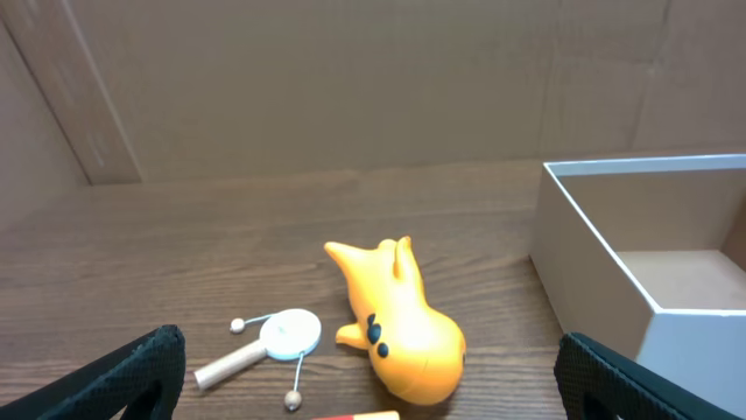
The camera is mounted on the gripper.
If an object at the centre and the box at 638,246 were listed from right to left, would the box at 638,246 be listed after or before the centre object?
before
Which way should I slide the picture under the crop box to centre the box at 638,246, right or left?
left
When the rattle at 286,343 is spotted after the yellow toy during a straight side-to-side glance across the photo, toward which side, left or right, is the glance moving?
left
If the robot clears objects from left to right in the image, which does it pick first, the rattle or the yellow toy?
the rattle
